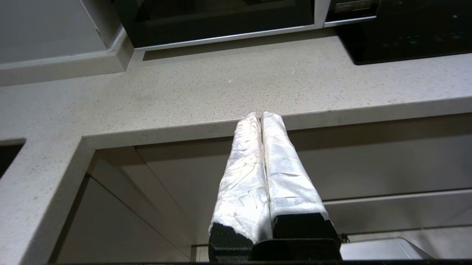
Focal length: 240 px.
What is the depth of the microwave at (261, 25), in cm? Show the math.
True span: about 41.1 cm
Endpoints: (122, 25), (338, 25)
Span in pixels = 338 - 122 = 216 px
Depth = focal length * true span / span in pixels = 240 * 41.1 / 216 = 45.7 cm
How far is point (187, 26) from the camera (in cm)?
45.3
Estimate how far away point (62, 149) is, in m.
0.382
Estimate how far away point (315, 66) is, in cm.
43.6
